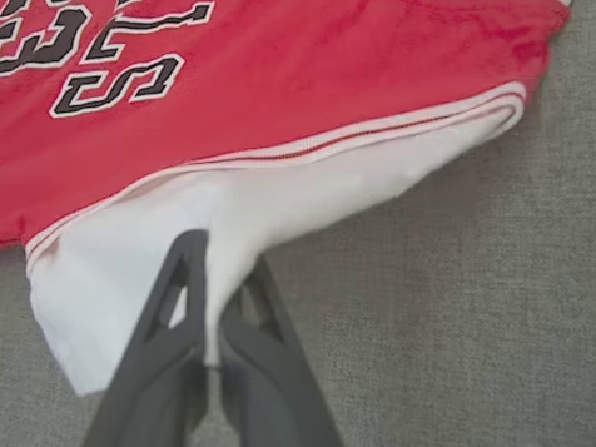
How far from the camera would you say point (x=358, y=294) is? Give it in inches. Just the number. 7.7
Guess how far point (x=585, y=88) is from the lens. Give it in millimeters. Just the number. 193
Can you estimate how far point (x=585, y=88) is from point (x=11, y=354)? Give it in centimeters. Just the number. 22.8
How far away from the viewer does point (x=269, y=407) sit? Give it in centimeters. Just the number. 7.1
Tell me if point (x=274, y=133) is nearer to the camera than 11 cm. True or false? False
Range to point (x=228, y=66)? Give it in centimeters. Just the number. 24.2
